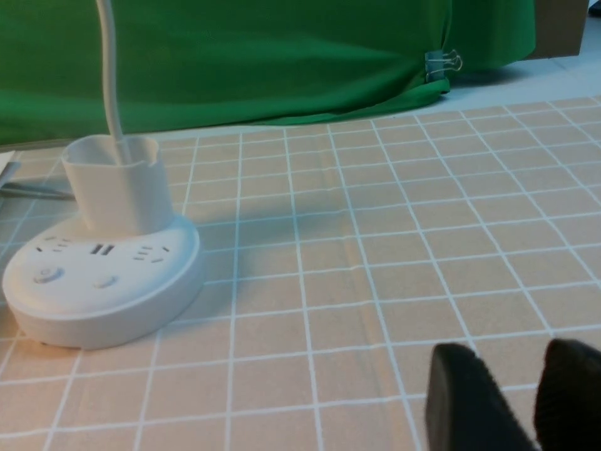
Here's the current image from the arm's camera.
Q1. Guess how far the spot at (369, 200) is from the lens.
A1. 482 millimetres.

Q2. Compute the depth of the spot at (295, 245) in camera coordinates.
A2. 435 millimetres.

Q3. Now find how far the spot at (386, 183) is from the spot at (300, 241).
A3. 110 millimetres.

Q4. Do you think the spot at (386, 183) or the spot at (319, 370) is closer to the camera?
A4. The spot at (319, 370).

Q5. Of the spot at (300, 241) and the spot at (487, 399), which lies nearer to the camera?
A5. The spot at (487, 399).

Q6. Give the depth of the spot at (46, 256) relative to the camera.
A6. 393 millimetres.

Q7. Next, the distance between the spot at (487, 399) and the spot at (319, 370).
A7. 250 millimetres.

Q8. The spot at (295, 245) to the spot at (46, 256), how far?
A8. 177 millimetres.

